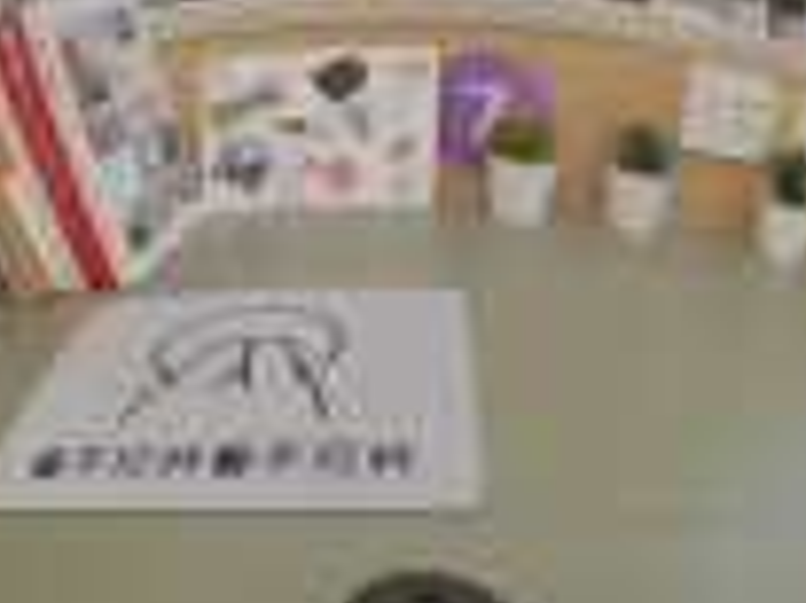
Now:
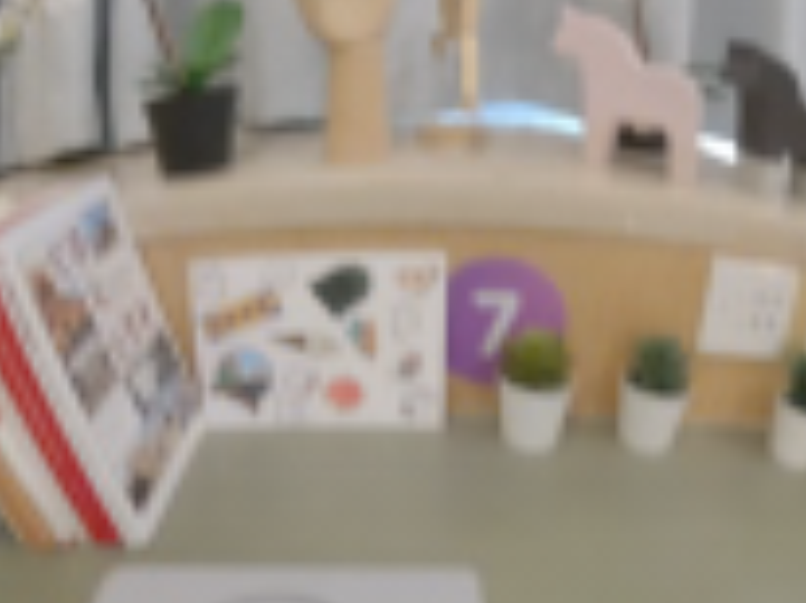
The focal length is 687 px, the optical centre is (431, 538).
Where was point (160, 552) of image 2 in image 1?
[151, 288]
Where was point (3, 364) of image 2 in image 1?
[24, 113]
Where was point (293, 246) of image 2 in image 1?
[296, 44]
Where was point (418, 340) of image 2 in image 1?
[411, 124]
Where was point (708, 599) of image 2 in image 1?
[695, 329]
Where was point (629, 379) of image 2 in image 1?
[614, 162]
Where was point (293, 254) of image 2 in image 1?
[296, 50]
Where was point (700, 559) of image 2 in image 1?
[686, 304]
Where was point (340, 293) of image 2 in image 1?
[339, 82]
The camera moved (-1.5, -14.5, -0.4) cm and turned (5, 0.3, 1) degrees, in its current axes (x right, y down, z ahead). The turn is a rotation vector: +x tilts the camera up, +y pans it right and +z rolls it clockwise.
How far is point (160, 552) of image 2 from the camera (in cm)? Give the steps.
In image 1: (151, 288)
Lens distortion: too large to triangulate
Depth ≈ 45.6 cm
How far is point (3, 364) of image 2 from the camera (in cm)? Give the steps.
In image 1: (24, 113)
Lens distortion: too large to triangulate
Depth ≈ 36.1 cm
